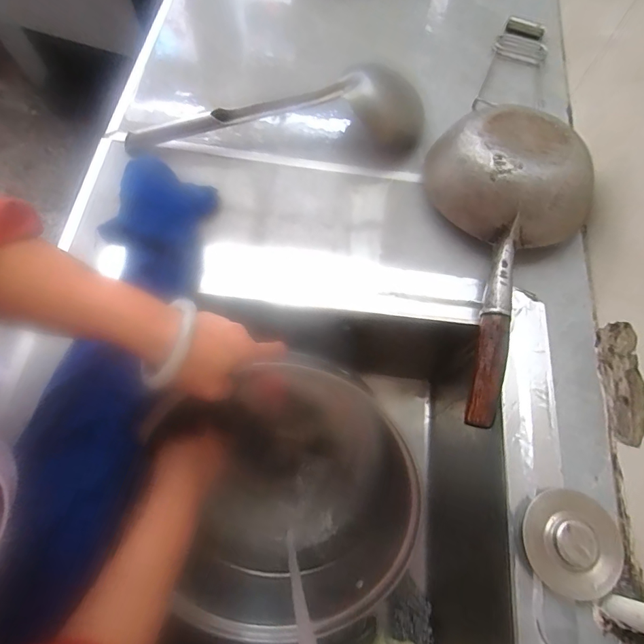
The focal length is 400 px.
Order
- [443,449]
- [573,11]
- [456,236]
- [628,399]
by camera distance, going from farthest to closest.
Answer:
1. [573,11]
2. [443,449]
3. [456,236]
4. [628,399]

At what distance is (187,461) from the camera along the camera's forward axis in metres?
0.40

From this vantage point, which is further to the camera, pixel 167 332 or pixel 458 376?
pixel 458 376

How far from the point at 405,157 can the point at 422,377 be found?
1.038ft

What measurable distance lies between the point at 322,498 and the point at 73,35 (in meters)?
1.42

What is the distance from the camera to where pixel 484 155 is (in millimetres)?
422

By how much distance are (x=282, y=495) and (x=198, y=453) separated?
0.523 feet

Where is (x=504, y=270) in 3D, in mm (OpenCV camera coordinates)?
(194, -55, 427)

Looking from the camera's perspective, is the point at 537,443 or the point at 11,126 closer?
the point at 537,443

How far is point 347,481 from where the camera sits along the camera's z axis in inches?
20.50

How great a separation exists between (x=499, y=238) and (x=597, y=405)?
0.20 m

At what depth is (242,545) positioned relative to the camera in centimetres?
50.1

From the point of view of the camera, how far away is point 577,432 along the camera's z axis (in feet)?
1.31

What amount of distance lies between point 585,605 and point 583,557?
0.129 ft

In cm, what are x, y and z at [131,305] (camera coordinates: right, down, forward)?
(-14.1, -1.2, 29.6)

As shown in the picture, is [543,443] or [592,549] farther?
[543,443]

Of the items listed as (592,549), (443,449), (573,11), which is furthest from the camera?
(573,11)

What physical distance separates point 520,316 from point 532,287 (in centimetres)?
4.1

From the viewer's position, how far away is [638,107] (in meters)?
0.44

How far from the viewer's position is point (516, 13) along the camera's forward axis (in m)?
0.62

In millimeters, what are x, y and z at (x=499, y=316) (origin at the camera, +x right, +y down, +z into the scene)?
(182, -5, 411)

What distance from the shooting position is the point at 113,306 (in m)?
0.29

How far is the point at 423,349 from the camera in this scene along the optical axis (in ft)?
2.02
